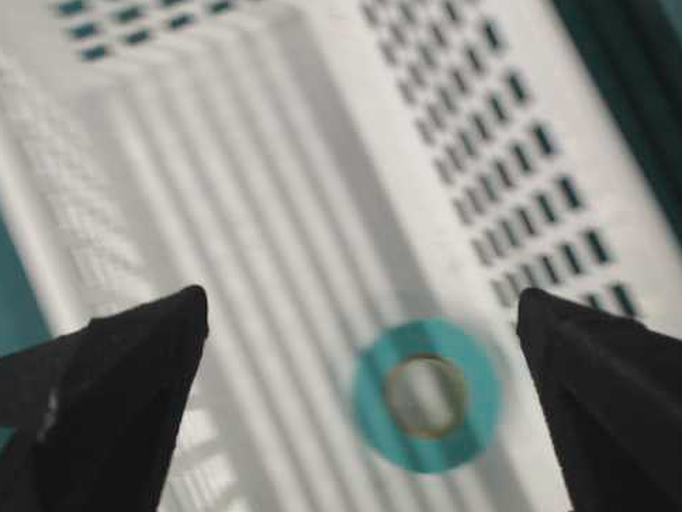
Determine whether the tape at [429, 394] is positioned at a distance of less than 13 cm from the camera.
No

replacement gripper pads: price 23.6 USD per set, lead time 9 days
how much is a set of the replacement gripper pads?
A set of replacement gripper pads costs 23.6 USD.

Could you figure out which of the spot at pixel [501, 30] and the spot at pixel [242, 139] is farther away?
spot at pixel [242, 139]

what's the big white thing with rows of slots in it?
A basket or tray

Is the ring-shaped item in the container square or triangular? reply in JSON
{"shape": "round", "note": "neither square nor triangular, it's a round ring"}

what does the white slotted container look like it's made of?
Plastic, it seems

